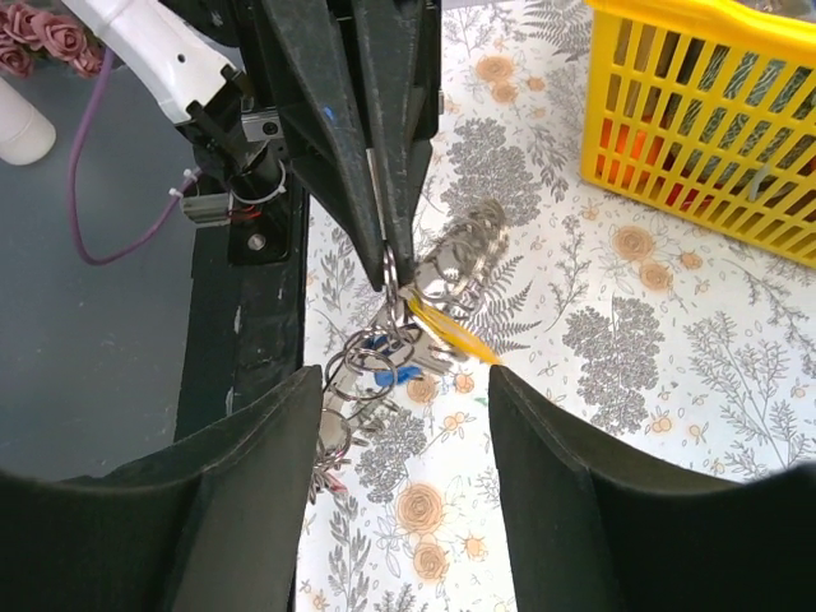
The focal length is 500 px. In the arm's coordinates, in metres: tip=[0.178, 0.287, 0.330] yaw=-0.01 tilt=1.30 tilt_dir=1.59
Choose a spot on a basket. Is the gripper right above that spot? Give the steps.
Basket: at (701, 128)
Going straight down, the gripper lands at: (449, 484)
Error right in the image ≈ 0.206 m
Error up in the image ≈ 0.243 m
Image right, in the arm's axes = (cos(yaw), sin(yaw)) = (cos(-0.01), sin(-0.01)) = (1.000, -0.010)
Image up, in the arm's axes = (-sin(yaw), cos(yaw)) = (0.010, 1.000)
Move = error right × image right + error up × image up = 0.206 × (1.000, -0.010) + 0.243 × (0.010, 1.000) = (0.208, 0.241) m
New position = tip + move = (0.178, 0.287) + (0.208, 0.241) = (0.386, 0.528) m
Length of the move = √(0.208² + 0.241²) = 0.318 m
Lined up (within 0.02 m)? 0.318 ≥ 0.02, so no
